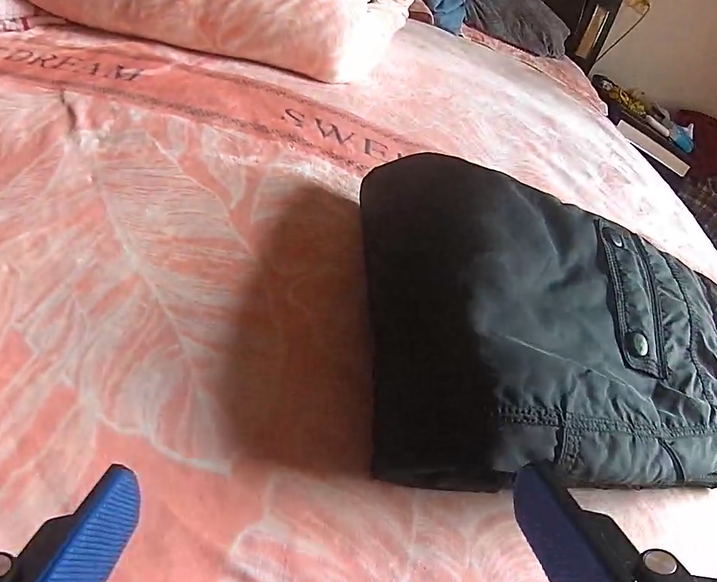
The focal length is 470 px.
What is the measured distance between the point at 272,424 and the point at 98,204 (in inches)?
7.81

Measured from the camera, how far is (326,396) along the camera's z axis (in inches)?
9.61

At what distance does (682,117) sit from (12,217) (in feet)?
7.763

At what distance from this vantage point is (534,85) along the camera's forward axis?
3.516 feet

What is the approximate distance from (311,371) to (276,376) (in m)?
0.021

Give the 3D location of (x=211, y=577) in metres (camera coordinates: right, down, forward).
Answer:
(-0.060, 0.119, 0.162)

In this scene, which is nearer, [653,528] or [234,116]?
[653,528]

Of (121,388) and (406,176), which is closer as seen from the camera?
(121,388)

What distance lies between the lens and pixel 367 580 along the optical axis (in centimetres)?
18.2

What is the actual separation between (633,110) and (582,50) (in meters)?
0.317

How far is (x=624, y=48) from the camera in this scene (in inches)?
62.37

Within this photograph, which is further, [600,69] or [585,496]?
[600,69]

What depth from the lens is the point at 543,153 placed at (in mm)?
663

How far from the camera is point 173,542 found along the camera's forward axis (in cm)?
16.6

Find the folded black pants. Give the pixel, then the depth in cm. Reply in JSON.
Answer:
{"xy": [526, 331], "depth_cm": 22.1}

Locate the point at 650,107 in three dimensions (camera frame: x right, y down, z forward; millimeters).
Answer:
(1285, -825, 1646)

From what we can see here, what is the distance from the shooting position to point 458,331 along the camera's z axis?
0.684 ft

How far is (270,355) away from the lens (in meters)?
0.250
